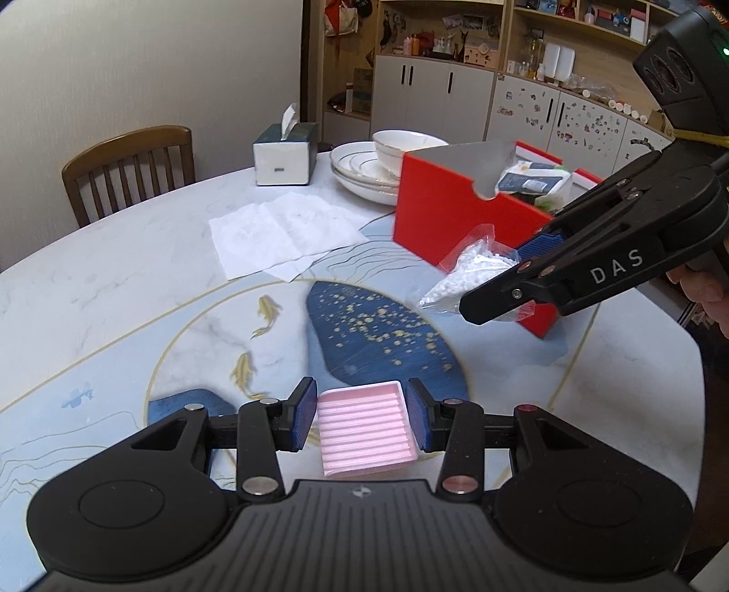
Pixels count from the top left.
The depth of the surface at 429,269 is 36 centimeters.
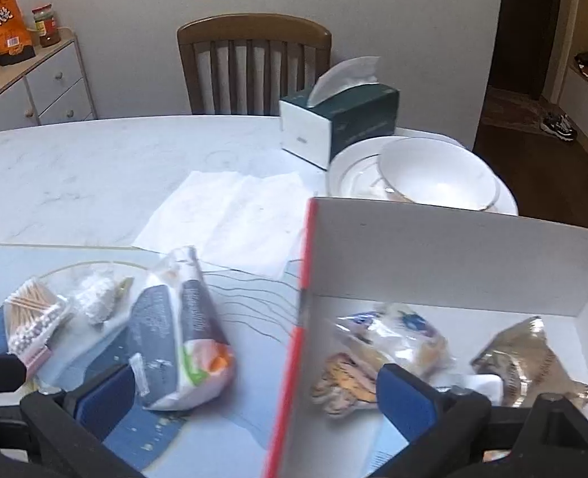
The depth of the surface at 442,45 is 109 centimeters.
